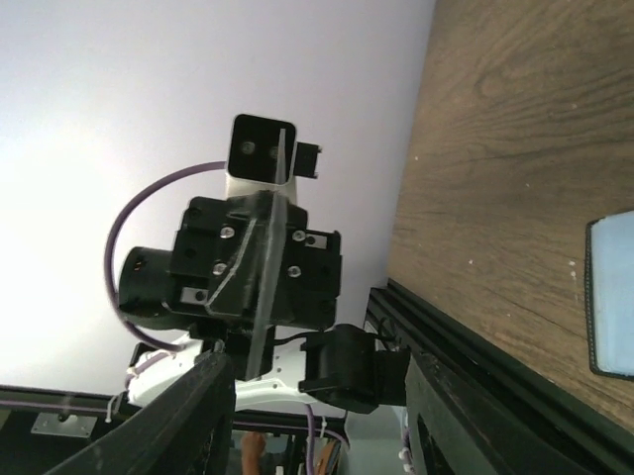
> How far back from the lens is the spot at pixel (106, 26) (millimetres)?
653 mm
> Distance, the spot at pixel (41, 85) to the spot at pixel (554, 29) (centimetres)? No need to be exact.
75 cm
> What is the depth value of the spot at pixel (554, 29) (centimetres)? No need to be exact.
35 cm
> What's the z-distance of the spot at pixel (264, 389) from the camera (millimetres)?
448 mm
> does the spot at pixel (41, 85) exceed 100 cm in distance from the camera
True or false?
false
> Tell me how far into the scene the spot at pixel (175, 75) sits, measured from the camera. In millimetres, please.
676 mm
